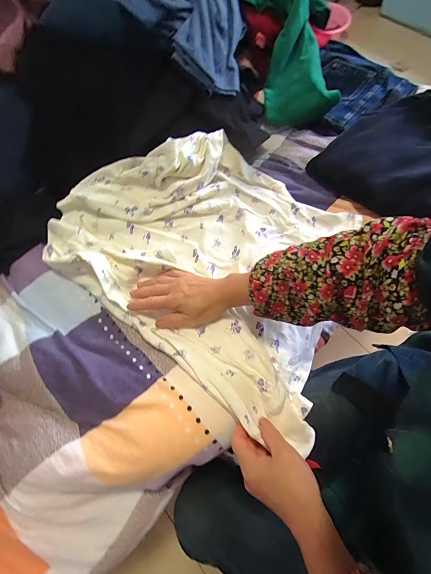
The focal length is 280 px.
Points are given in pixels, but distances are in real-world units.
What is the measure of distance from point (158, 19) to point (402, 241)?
48.6cm

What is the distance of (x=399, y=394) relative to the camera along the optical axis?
357 millimetres

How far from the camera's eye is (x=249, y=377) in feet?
1.255

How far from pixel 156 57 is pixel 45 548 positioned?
2.429 feet

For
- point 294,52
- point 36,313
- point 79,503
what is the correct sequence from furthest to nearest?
1. point 294,52
2. point 36,313
3. point 79,503

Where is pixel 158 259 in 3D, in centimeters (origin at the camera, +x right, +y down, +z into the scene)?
(-9.3, -4.4, 46.4)

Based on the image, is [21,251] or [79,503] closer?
[79,503]

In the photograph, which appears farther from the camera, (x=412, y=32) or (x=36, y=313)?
(x=412, y=32)

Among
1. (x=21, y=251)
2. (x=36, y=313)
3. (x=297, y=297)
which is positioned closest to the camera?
(x=297, y=297)

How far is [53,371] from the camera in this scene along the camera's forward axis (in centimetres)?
40.7

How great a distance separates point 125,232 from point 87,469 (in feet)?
1.212

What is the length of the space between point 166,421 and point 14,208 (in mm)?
477

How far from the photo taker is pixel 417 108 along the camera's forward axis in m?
0.556

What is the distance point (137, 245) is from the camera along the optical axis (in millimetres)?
518

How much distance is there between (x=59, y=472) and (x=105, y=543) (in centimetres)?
12.5

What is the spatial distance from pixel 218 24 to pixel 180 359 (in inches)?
21.80

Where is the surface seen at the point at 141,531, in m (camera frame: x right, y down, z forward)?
(-0.106, 0.351, 0.408)

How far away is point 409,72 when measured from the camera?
144.0 centimetres

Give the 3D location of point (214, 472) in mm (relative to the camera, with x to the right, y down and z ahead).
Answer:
(-1, 281, 431)

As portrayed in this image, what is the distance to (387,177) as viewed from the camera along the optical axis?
51.4 centimetres

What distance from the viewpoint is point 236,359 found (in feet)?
1.283

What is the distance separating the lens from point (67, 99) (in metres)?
0.501

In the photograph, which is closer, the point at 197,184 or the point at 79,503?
the point at 79,503
